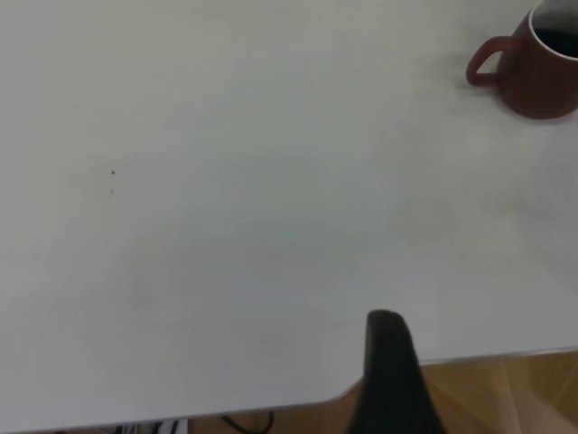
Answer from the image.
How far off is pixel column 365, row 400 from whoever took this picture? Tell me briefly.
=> About 9.0 centimetres.
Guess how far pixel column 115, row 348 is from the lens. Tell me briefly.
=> Maybe 45.5 centimetres.
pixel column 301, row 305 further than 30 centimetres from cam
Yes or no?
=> yes
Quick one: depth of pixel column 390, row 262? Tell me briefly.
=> Looks like 48.4 centimetres.
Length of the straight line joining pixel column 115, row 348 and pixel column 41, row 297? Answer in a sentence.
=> That's roughly 8.2 centimetres.
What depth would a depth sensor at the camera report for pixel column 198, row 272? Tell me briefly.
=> Around 48.2 centimetres.
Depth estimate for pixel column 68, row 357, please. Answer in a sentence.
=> It's roughly 45.3 centimetres from the lens.
